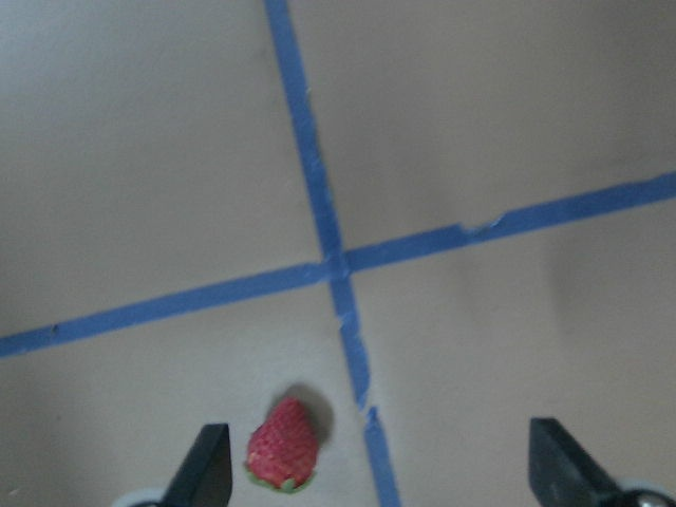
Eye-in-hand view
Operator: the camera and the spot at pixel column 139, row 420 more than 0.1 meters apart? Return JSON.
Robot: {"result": true}
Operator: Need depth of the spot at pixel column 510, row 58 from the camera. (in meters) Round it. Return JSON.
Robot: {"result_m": 0.19}
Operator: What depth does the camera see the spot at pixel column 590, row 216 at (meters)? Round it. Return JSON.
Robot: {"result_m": 0.19}
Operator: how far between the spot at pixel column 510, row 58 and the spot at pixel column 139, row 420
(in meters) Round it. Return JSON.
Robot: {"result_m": 0.23}
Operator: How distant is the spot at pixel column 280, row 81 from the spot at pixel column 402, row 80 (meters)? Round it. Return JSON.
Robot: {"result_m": 0.05}
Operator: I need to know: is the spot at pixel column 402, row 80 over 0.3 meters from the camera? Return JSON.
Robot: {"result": false}
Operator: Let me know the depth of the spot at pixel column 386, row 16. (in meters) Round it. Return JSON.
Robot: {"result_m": 0.19}
